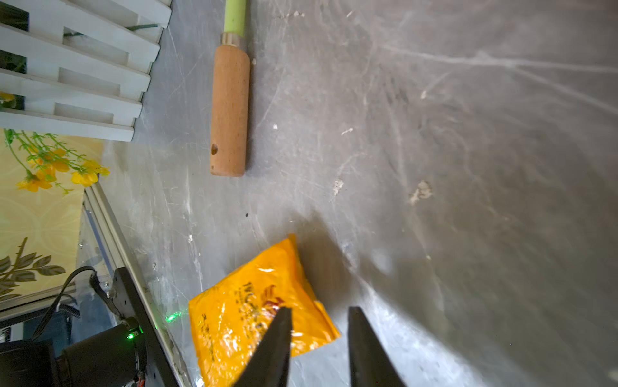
Looking through the camera, the surface at (x=562, y=349) is about 8 centimetres away.
The picture puts the surface at (x=152, y=86) at a depth of 25 centimetres.
In the comparison between the surface at (x=244, y=350) and the surface at (x=112, y=197), the closer to the camera is the surface at (x=244, y=350).
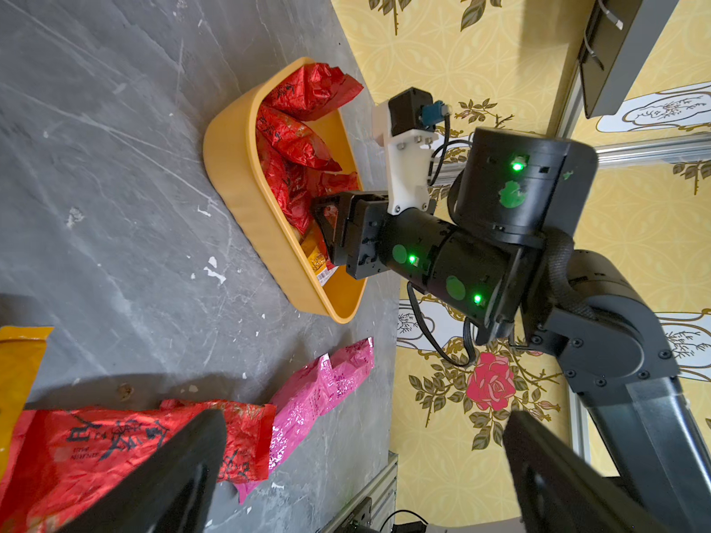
Looking through the camera, the surface at (x=401, y=177) is about 25 centimetres away.
The picture puts the surface at (x=212, y=239) at a depth of 25 centimetres.
In the comparison between the surface at (x=399, y=300) and the surface at (x=551, y=283), the closer to the camera is the surface at (x=551, y=283).
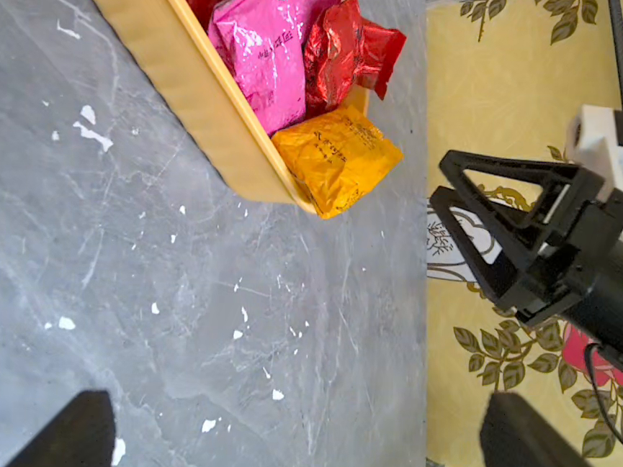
Looking through the camera, the surface at (x=115, y=466) is about 26 centimetres away.
The picture puts the surface at (x=415, y=32) at a depth of 74 centimetres.
In the comparison between the surface at (x=8, y=448) and the surface at (x=352, y=210), the closer to the camera is the surface at (x=8, y=448).
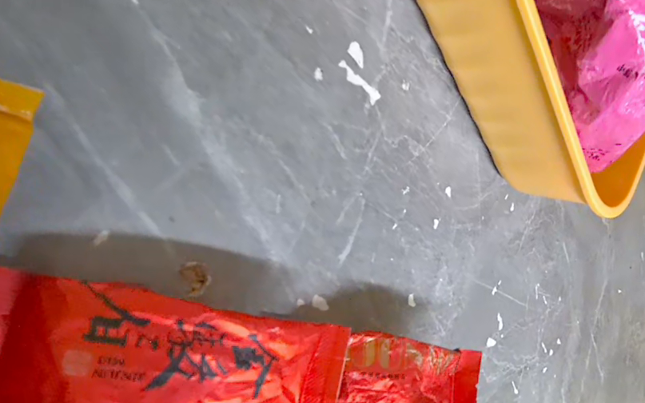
Looking through the camera, the surface at (x=428, y=261) is about 26 centimetres away.
The picture puts the surface at (x=444, y=157) at a depth of 27 centimetres.
In the comparison between the surface at (x=435, y=361) and the surface at (x=465, y=165), the closer to the camera is the surface at (x=435, y=361).
